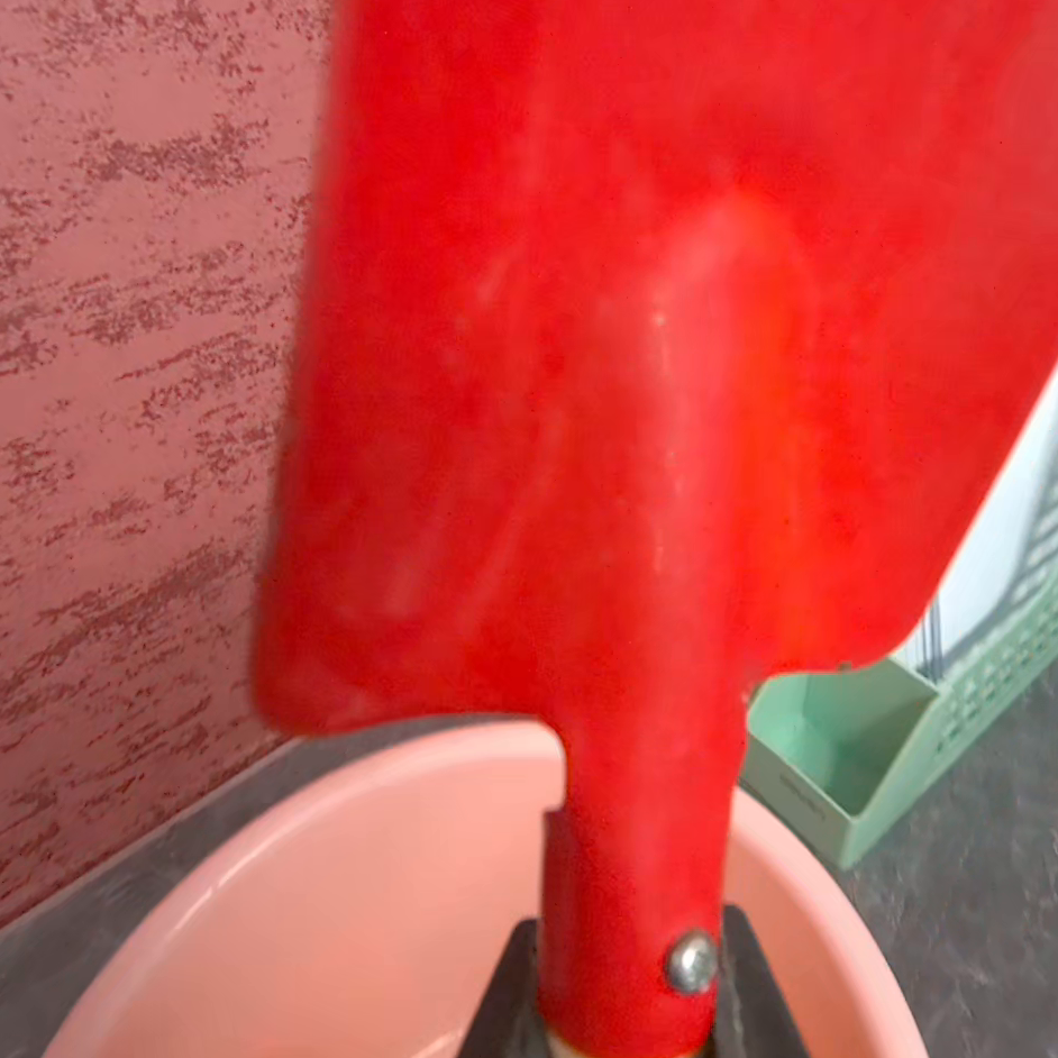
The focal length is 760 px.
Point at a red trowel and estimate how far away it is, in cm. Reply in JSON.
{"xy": [751, 128], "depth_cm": 5.4}
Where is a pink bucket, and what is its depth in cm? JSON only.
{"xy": [302, 976], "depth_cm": 24.3}
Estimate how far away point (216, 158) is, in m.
0.351
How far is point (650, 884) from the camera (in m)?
0.068
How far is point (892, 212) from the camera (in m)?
0.061
